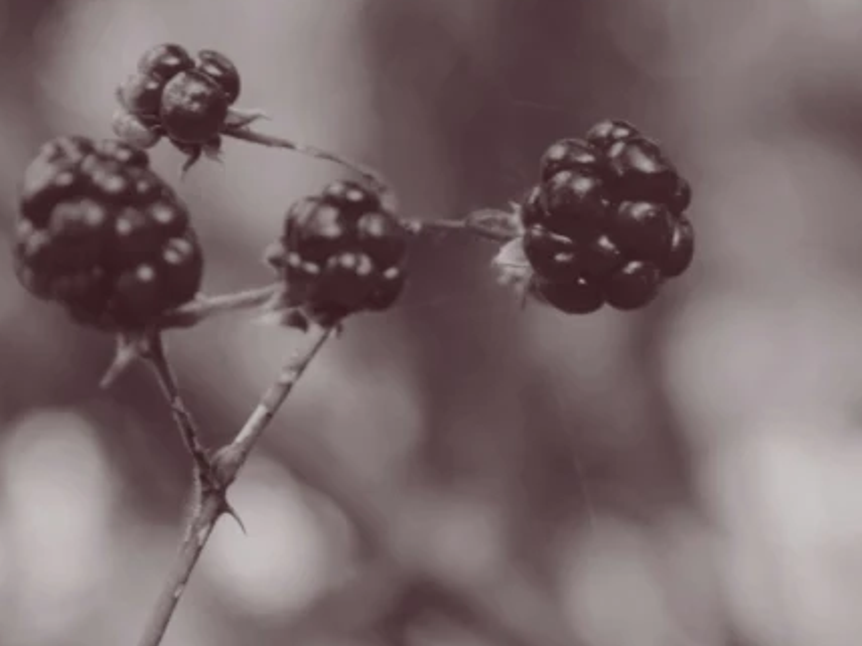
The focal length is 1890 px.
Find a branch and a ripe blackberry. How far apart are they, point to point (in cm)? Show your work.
Branch: pixel (303, 149), depth ≈ 15.5 cm
Ripe blackberry: pixel (103, 234), depth ≈ 14.2 cm
Gap in the image plane ≈ 1.6 cm
Depth gap = 15.5 - 14.2 = 1.3 cm
Straight-line distance = sqrt(gap in the image plane^2 + depth gap^2) = sqrt(1.6^2 + 1.3^2) = 2.1 cm
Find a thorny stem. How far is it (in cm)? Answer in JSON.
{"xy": [218, 492], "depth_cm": 14.8}
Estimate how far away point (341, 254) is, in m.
0.14
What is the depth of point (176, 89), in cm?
16.4
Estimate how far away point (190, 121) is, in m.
0.16
